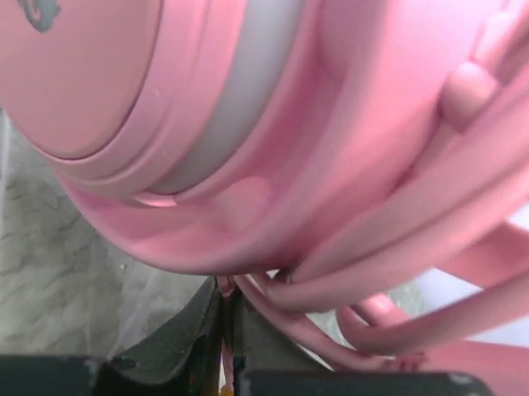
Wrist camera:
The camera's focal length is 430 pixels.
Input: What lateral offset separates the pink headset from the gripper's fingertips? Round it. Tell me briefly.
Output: Looks like 2 centimetres to the right.
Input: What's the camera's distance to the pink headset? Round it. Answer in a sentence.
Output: It's roughly 6 centimetres from the lens.
